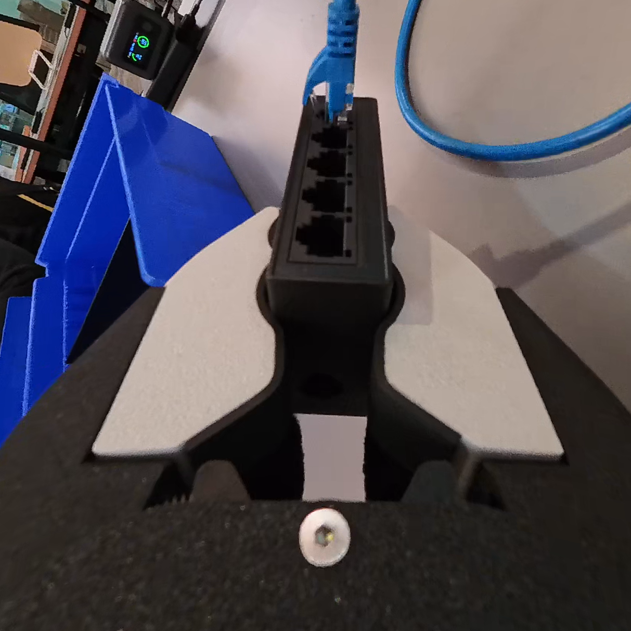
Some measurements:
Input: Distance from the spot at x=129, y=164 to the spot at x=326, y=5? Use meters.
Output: 0.184 meters
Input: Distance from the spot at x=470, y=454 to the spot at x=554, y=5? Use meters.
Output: 0.186 meters
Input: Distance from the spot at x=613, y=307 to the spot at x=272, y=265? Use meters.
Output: 0.117 meters
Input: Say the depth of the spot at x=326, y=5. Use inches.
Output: 10.7 inches
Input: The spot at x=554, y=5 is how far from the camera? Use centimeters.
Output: 14.9 centimeters
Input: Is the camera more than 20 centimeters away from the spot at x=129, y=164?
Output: yes
